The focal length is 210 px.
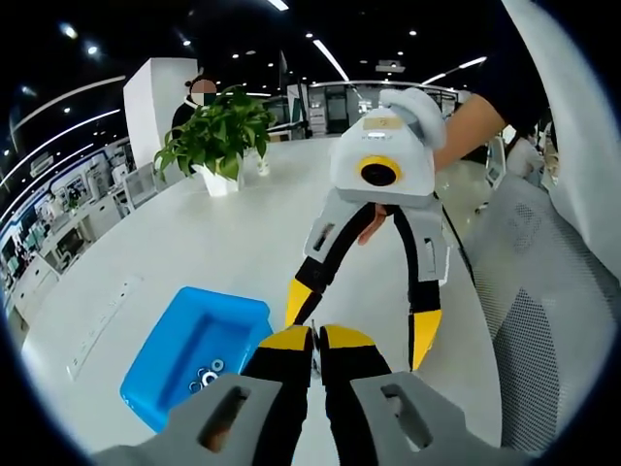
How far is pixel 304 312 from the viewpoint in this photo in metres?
0.16

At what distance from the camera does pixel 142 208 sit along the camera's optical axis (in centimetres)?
70.2

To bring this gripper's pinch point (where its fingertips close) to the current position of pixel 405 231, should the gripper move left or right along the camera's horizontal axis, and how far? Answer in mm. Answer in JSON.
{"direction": "right", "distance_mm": 67}

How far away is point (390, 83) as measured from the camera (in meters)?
4.41

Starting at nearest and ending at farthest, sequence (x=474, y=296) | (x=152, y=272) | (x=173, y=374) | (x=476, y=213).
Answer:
(x=173, y=374)
(x=474, y=296)
(x=152, y=272)
(x=476, y=213)

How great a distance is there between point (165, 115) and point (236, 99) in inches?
109.79

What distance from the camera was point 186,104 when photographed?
1.06 metres

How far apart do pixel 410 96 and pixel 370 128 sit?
0.04 meters

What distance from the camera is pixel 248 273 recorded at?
29.8cm

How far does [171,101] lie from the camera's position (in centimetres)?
200.5

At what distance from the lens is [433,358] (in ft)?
0.51

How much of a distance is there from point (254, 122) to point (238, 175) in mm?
168

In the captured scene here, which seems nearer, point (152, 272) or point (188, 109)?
point (152, 272)

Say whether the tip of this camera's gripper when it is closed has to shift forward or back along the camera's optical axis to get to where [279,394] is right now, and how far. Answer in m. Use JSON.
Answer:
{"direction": "back", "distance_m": 0.067}

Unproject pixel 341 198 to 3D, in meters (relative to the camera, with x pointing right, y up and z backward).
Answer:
(0.022, 0.030, -0.169)

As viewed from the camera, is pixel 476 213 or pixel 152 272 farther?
pixel 476 213

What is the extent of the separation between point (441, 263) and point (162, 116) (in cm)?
337.9

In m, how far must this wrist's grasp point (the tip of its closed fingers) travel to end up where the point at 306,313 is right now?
0.04

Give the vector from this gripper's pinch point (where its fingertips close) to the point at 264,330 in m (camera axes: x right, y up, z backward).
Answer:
(-0.052, -0.034, -0.062)

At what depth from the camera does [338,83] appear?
4.76 meters

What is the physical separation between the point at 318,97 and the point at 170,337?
6408mm

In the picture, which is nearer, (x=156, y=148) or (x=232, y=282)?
(x=232, y=282)

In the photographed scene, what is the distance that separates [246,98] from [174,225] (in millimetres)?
428

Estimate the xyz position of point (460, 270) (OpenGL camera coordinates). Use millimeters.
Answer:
(220, -55, -249)

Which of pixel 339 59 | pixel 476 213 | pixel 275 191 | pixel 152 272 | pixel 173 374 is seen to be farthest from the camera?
pixel 339 59

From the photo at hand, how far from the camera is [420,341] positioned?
0.374ft

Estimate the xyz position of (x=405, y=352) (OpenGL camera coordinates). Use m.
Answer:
(0.093, -0.122, -0.170)
